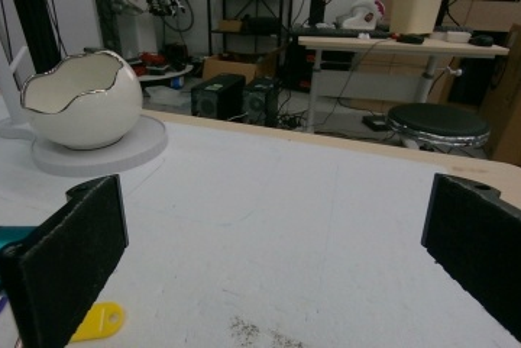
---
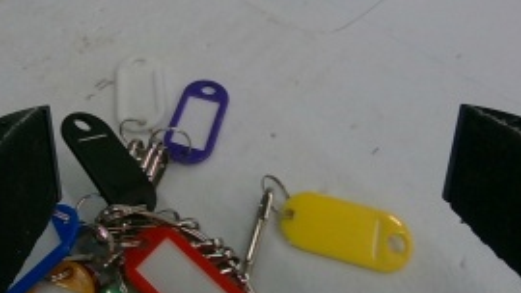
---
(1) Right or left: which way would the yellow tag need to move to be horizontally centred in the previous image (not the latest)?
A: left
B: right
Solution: B
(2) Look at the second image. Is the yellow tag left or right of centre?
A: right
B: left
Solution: A
